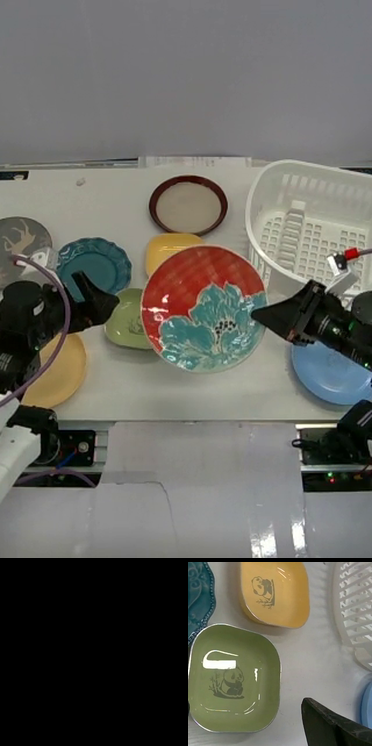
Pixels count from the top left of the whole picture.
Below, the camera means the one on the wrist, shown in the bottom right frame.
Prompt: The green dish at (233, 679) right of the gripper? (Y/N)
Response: N

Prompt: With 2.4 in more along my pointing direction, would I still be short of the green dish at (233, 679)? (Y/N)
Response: Y

